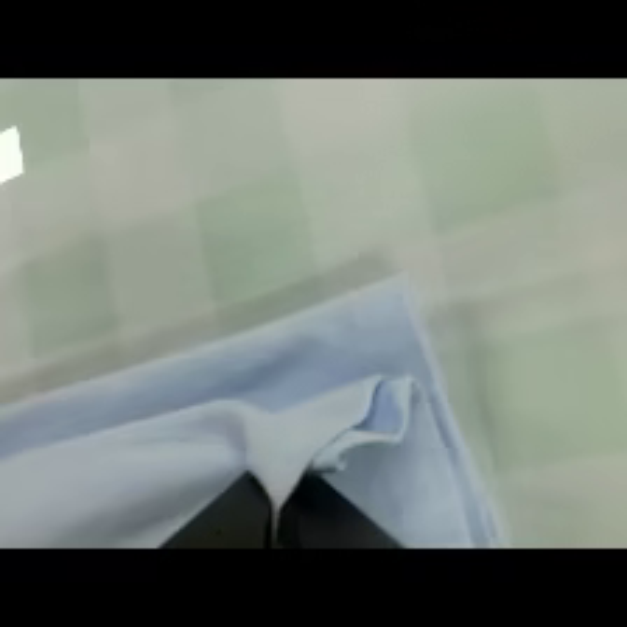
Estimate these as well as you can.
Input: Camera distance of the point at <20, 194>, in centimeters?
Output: 27.3 cm or so.
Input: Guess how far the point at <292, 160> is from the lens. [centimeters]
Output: Looks like 23.6 cm.
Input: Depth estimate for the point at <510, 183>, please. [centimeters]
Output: Depth: 21.0 cm.
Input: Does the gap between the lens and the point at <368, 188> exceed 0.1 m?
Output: yes
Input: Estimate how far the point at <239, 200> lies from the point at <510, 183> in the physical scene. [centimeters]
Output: Around 9.6 cm.
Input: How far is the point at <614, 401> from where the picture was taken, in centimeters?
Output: It's about 19.4 cm away.
